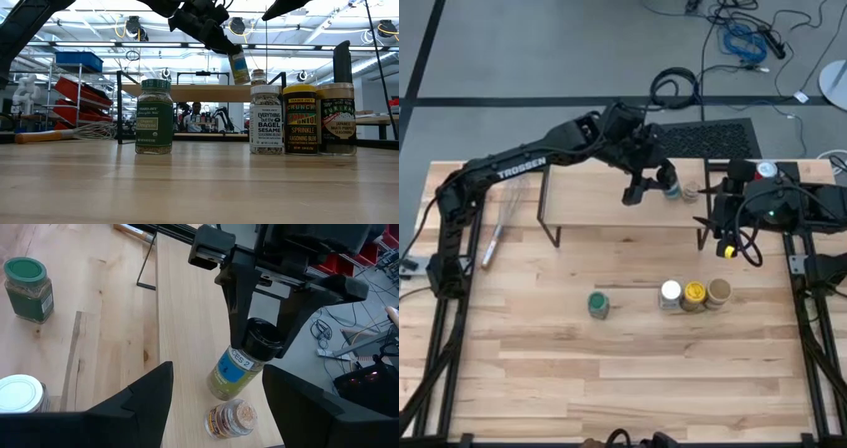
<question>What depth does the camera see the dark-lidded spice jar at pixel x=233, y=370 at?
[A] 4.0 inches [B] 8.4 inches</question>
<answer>B</answer>
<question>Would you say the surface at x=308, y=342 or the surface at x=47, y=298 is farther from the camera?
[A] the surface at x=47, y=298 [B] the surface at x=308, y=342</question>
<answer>B</answer>
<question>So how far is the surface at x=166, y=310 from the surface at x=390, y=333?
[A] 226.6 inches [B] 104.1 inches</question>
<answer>B</answer>
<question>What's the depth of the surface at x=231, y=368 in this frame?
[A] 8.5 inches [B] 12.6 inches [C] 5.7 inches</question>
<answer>A</answer>
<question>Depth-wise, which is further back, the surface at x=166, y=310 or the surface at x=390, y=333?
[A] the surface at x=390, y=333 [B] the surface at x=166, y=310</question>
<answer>A</answer>
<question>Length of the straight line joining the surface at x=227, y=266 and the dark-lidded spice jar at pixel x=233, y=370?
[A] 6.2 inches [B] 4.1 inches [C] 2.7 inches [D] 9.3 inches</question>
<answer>B</answer>
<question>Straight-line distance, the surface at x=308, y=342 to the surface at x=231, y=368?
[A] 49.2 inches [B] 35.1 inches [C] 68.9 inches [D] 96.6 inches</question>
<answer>D</answer>
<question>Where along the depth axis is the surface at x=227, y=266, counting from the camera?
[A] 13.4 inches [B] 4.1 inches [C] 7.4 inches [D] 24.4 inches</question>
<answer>C</answer>
